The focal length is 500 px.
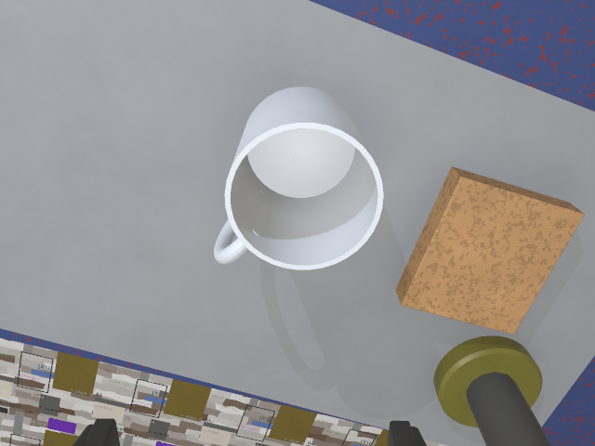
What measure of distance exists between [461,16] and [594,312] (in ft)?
0.90

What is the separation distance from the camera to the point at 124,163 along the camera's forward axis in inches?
14.52

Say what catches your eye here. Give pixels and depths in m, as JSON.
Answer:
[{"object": "box", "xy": [485, 251], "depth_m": 0.374}, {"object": "mug", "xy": [300, 184], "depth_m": 0.373}]

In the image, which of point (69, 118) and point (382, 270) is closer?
point (69, 118)

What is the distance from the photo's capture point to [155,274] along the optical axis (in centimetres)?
40.8

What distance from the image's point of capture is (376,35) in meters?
0.33

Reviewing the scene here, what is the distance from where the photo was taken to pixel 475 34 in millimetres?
335

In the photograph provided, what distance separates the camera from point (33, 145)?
14.28 inches

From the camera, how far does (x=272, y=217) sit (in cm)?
33.1

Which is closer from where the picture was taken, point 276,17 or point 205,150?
point 276,17

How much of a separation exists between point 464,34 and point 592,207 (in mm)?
171

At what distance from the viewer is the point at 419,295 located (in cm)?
39.0

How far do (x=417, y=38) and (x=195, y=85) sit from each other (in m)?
0.15

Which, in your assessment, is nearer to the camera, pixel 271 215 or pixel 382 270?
pixel 271 215

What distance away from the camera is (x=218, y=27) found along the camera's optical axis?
331mm

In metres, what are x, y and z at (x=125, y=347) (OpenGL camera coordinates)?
(-0.149, -0.108, -0.438)

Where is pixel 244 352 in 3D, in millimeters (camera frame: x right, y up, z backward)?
(-47, -114, -441)

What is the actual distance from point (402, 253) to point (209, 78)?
7.80 inches
